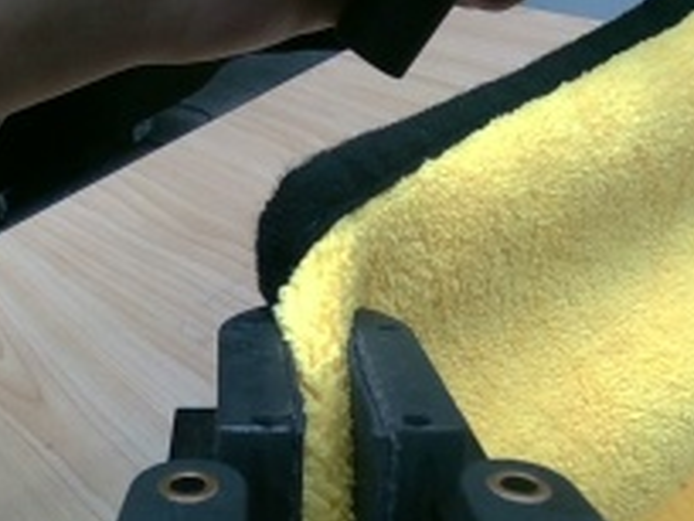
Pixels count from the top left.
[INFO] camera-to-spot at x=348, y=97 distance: 20 in
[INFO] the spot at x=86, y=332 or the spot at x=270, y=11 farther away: The spot at x=86, y=332
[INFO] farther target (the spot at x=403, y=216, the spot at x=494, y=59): The spot at x=494, y=59
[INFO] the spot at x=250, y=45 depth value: 8 in
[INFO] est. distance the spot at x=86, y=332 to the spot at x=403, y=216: 10 in
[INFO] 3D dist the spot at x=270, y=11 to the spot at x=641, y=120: 4 in
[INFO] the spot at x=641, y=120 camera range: 7 in
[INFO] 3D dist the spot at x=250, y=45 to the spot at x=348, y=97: 13 in
